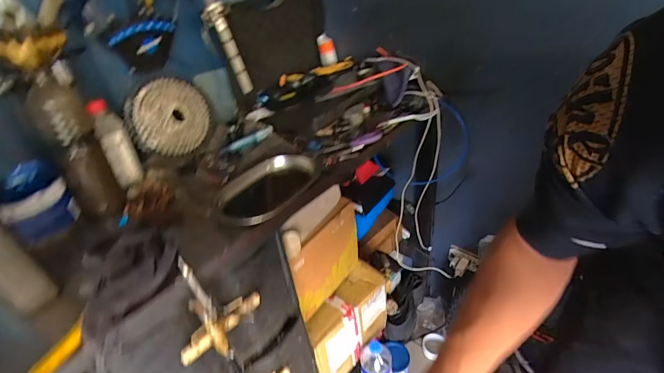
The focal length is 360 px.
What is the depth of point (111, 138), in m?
0.695
